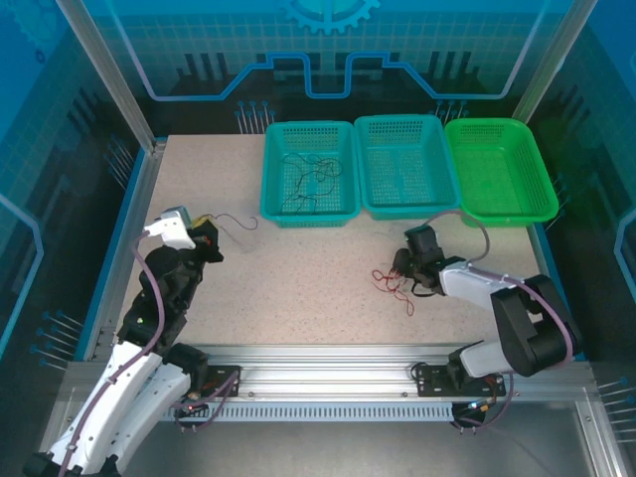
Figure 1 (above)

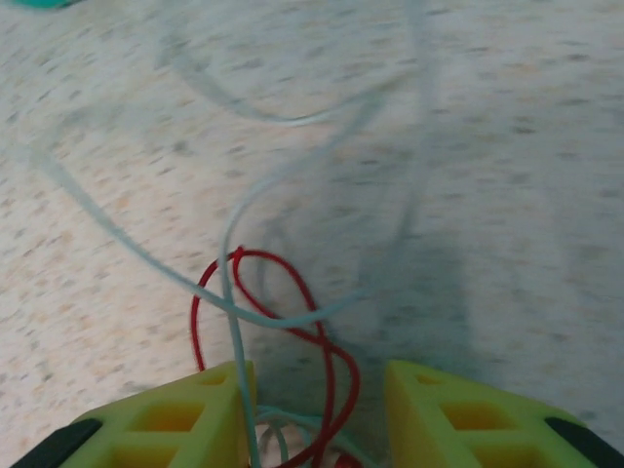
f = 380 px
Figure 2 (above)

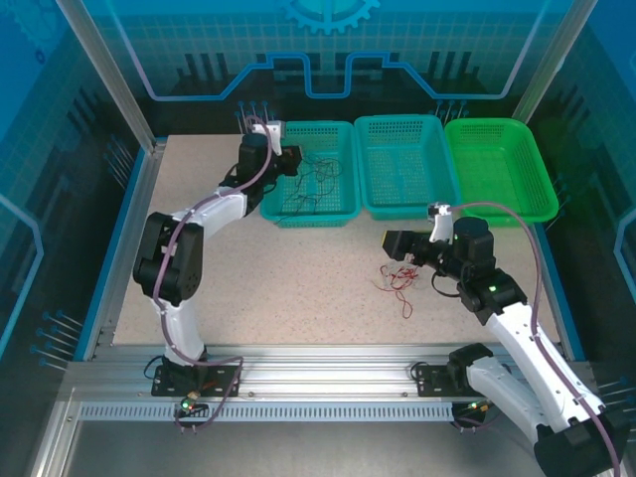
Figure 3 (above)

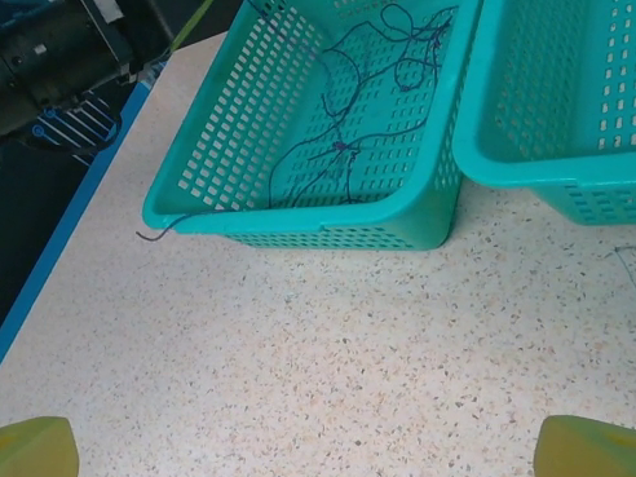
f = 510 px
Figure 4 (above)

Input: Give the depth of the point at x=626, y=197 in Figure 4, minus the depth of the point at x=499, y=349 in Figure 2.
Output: 16.4 cm.
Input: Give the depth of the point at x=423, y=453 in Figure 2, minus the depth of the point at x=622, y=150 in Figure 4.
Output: -26.3 cm.
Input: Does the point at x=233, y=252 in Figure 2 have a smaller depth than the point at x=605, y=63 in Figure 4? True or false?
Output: True.
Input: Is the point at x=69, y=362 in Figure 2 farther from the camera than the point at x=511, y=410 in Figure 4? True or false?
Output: False.
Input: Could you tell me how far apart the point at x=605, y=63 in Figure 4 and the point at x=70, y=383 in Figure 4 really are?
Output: About 58.0 cm.
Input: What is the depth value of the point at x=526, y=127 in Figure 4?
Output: About 30.6 cm.
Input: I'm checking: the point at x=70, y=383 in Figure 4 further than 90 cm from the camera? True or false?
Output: False.
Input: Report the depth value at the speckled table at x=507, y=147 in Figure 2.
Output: About 9.8 cm.
